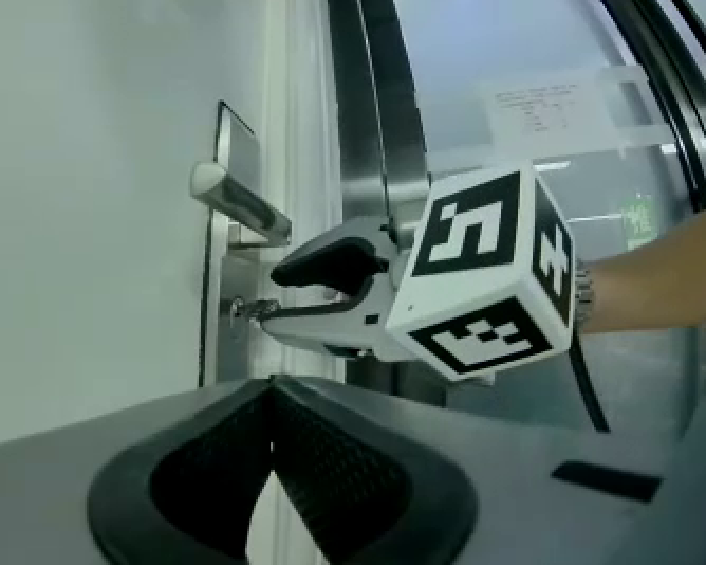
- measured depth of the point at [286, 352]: 33.0 centimeters.
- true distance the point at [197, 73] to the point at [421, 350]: 27.6 centimeters.
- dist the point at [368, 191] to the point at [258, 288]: 51.0 centimeters.
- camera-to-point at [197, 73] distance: 21.7 centimeters.
